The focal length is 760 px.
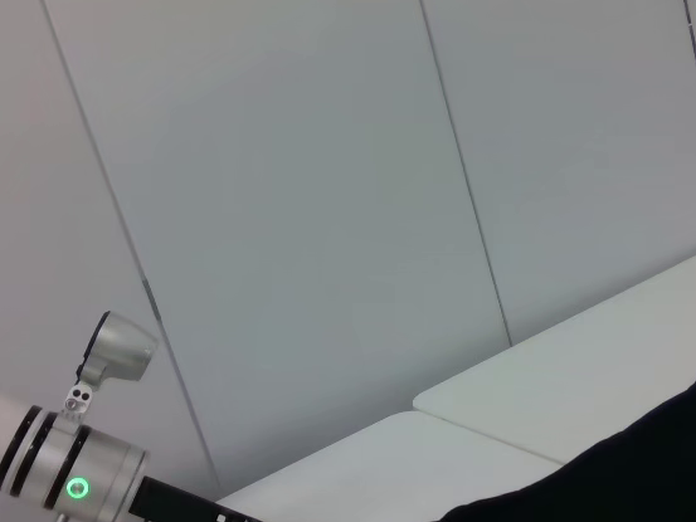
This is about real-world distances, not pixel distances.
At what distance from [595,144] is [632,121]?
0.065 meters

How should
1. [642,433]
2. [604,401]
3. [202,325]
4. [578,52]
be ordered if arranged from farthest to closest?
1. [578,52]
2. [202,325]
3. [604,401]
4. [642,433]

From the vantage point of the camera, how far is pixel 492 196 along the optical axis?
3.057 feet

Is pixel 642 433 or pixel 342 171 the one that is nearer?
pixel 642 433

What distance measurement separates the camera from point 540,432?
682 millimetres

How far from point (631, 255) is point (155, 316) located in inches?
24.68

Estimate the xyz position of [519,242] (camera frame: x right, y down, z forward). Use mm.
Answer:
(214, -24, 953)

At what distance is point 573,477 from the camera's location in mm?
579

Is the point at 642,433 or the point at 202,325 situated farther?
the point at 202,325

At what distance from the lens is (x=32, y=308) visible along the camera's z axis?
0.739 m

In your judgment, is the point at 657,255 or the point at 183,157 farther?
the point at 657,255

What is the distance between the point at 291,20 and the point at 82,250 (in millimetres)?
322

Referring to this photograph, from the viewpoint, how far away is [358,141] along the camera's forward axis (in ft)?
2.810

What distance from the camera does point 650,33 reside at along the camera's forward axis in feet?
3.289

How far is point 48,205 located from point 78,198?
0.092 feet

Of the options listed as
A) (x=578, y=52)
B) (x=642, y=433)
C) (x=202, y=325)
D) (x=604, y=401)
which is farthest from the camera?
(x=578, y=52)

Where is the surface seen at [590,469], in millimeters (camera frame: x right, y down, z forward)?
(185, 160, 582)

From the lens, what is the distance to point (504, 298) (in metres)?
0.951

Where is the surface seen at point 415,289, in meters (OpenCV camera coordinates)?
(0.081, 0.034, 0.902)

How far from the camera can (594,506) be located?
0.534 meters

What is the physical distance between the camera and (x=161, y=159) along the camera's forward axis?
774 mm

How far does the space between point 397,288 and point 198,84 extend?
0.317 metres

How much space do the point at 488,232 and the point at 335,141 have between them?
22.9cm
